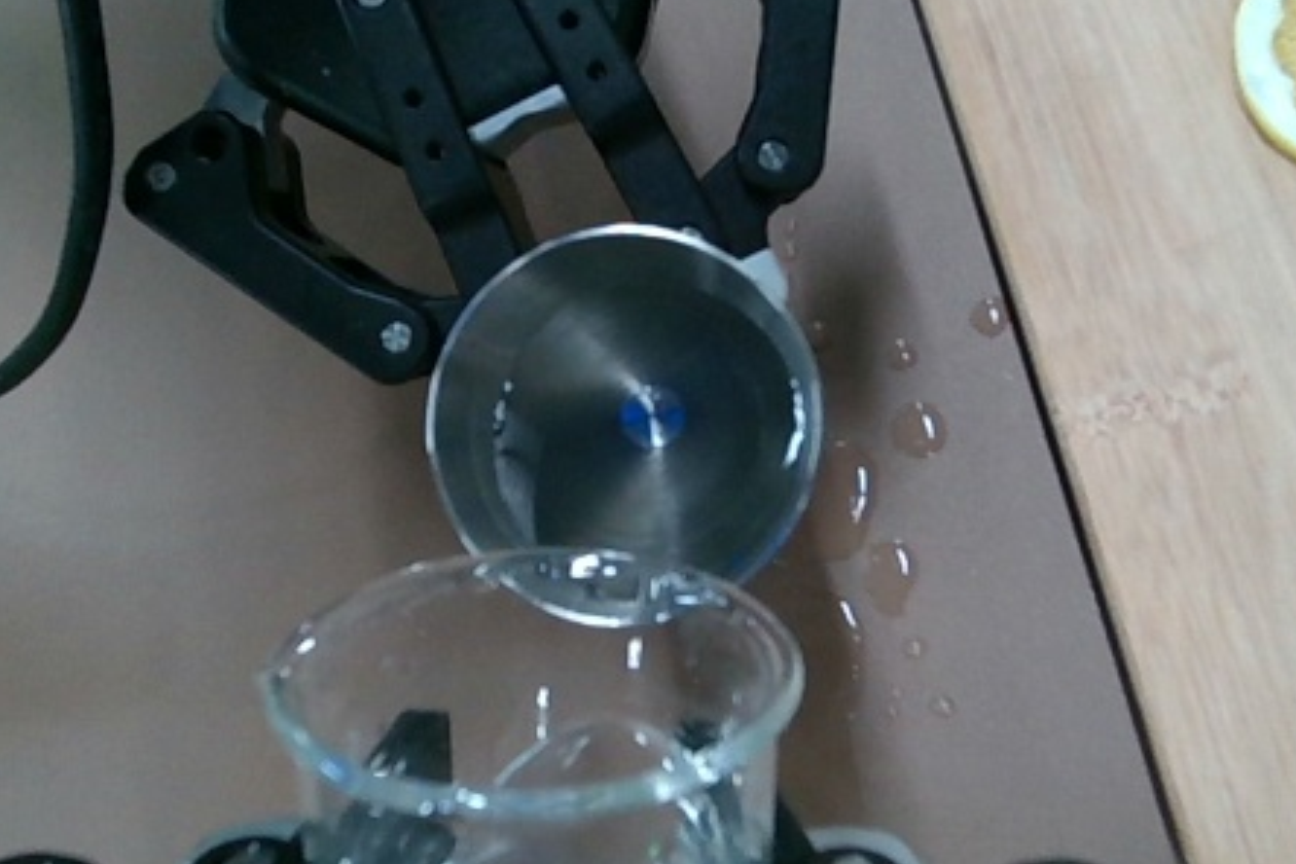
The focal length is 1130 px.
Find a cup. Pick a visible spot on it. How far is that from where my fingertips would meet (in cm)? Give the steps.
Where the fingertips would meet: pixel (571, 772), depth ≈ 16.4 cm
Cup: pixel (526, 734), depth ≈ 15.4 cm
Forward = object depth - fingertip depth = 15.4 - 16.4 = -1.0 cm
Right of the fingertips ≈ -0.5 cm
Down from the fingertips ≈ -0.9 cm
Total distance = √(forward² + right² + down²) = √((-1.0)² + (-0.5)² + (-0.9)²) = 1.4 cm
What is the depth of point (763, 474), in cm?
15.0
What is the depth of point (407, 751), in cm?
14.3
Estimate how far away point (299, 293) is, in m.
0.18
